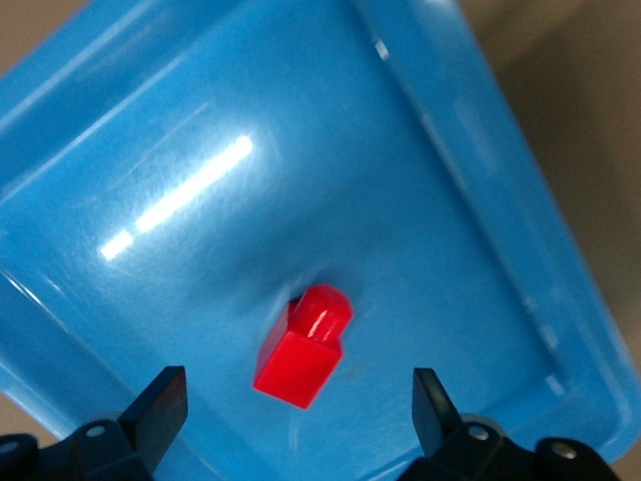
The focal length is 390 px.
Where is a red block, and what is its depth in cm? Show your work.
Location: (300, 346)
Opposite edges: (279, 399), (334, 288)
Size in the image = sqrt((334 - 279)^2 + (399 - 288)^2) = 124 px
True size: about 6.0 cm
Depth = focal length * true size / size in the image = 390 * 6.0 / 124 = 18.9 cm
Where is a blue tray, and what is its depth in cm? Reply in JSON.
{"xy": [200, 150], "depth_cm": 18.1}
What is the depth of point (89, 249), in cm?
19.2
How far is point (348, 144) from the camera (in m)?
0.185
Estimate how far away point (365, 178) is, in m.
0.190
